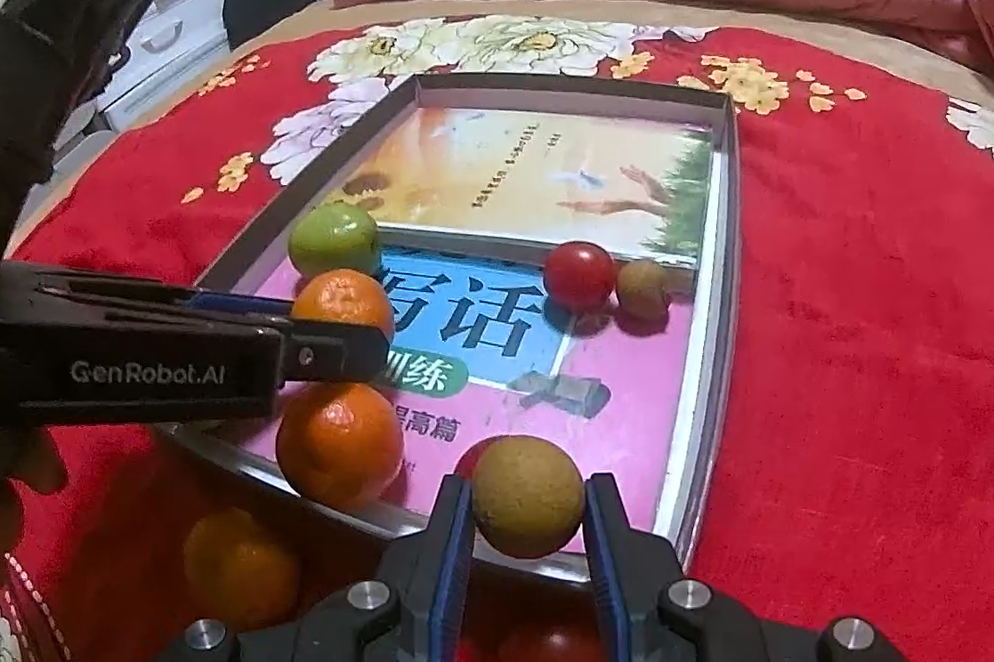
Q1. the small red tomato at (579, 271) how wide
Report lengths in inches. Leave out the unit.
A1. 1.2

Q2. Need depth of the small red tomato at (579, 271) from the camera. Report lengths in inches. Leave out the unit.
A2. 8.4

